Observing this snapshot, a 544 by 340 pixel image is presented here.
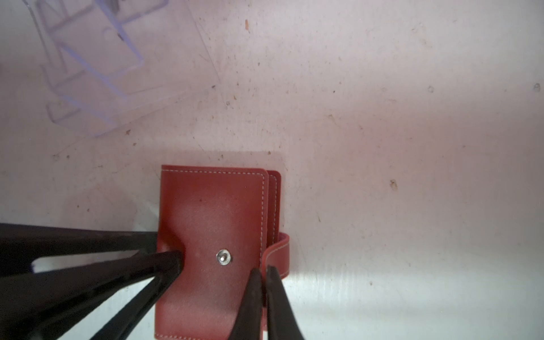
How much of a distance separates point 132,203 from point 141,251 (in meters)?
0.033

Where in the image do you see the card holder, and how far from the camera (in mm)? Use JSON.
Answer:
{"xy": [212, 212], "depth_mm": 119}

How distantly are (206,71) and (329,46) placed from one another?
3.57 inches

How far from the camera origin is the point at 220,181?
11.8 cm

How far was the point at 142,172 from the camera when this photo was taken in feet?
0.451

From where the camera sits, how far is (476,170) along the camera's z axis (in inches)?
5.37

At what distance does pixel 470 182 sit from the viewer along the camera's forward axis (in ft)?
0.448

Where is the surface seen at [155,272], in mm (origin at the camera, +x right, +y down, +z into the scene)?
(-58, 54, 105)

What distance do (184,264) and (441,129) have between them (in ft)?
0.647

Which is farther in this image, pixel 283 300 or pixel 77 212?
pixel 77 212

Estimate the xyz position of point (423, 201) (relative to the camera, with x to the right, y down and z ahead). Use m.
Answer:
(0.117, 0.021, 0.136)

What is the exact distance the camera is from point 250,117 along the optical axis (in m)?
0.137

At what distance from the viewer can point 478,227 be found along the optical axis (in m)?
0.136

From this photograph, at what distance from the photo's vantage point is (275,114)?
137 millimetres

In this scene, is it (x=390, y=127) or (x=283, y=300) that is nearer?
(x=283, y=300)

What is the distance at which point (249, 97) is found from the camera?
0.137 meters

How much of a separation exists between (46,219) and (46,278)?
0.099 meters
